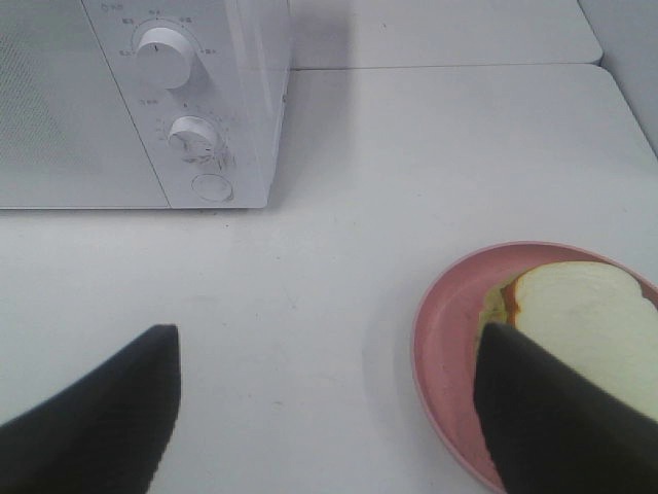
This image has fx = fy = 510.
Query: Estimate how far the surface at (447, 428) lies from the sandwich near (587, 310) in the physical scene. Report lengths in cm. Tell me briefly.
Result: Best guess: 12.8cm.
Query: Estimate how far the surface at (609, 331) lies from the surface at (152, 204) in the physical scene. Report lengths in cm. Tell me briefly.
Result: Best guess: 39.0cm.
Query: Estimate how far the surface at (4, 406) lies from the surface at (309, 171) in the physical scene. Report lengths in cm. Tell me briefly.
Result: Best guess: 32.9cm.
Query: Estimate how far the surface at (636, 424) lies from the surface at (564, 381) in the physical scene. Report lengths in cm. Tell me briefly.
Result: Best guess: 1.4cm.
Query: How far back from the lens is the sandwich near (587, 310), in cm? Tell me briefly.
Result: 36.3cm.
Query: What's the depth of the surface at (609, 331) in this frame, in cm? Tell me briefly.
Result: About 35.3cm from the camera.
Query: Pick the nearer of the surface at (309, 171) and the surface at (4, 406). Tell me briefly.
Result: The nearer one is the surface at (4, 406).
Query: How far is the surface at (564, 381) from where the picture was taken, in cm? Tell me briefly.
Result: I'd estimate 9.1cm.
